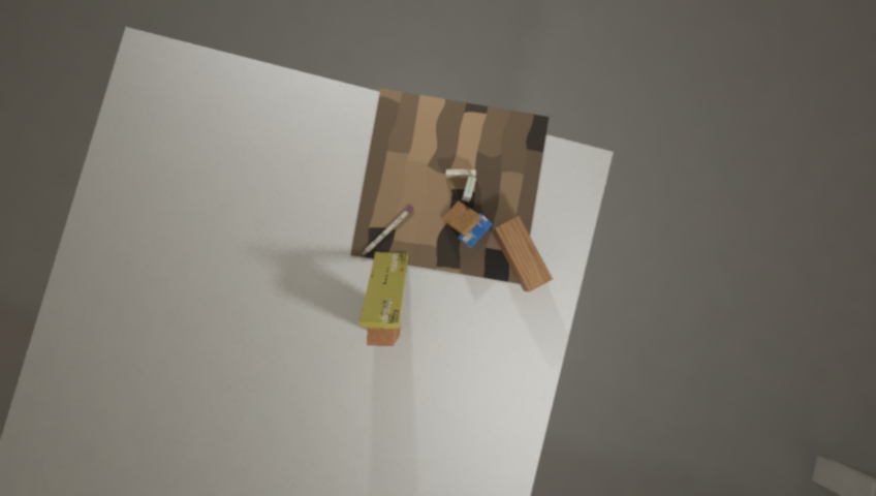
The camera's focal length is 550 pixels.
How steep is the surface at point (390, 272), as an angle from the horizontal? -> 57 degrees
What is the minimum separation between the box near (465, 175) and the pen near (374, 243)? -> 3.4 inches
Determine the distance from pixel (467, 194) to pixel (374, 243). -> 7.8 inches
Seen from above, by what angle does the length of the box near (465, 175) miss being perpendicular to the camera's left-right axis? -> 87 degrees
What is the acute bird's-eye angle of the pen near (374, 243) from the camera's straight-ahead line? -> 42 degrees
